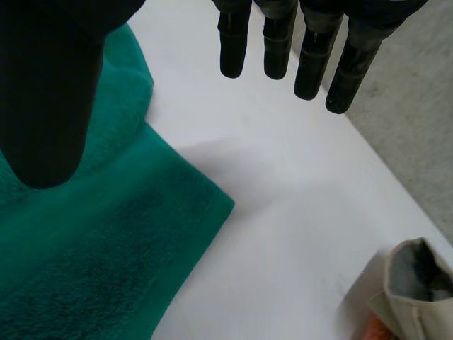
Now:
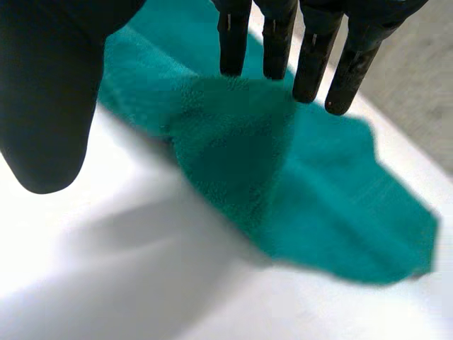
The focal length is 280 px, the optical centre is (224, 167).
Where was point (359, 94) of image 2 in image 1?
hidden
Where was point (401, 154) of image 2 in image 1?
[331, 129]
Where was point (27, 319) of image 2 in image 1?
out of view
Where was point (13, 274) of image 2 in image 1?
out of view
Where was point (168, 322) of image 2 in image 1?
out of view
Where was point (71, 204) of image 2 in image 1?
out of view
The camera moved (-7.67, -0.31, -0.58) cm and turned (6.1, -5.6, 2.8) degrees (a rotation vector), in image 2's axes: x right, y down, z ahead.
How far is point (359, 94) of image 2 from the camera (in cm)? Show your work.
In image 1: hidden, so can't triangulate
Estimated depth ≈ 64.1 cm
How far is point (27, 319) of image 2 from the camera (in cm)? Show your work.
In image 1: out of view, so can't triangulate
Estimated depth ≈ 11.9 cm
